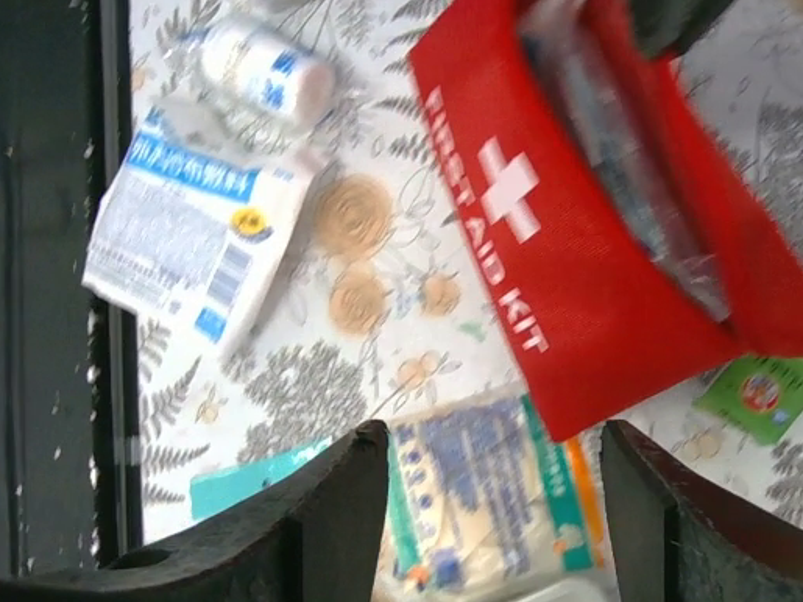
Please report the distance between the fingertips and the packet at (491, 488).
Around 15.4 centimeters.
